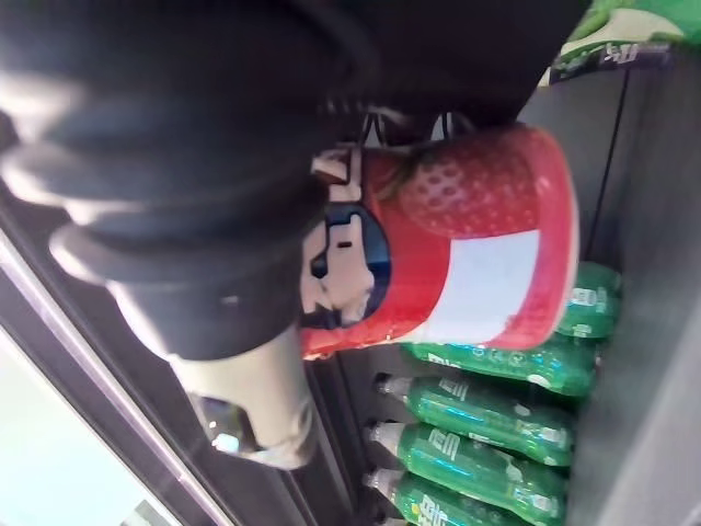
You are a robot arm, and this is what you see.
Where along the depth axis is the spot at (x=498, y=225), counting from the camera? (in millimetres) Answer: I'd say 84mm.
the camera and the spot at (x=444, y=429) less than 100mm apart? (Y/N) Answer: N
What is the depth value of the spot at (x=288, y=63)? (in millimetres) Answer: About 49mm from the camera.
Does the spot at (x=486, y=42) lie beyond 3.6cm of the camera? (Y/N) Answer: Y
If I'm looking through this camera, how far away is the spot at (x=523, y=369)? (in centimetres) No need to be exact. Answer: 27cm, roughly.
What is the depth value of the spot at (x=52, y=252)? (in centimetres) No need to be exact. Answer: Around 26cm.
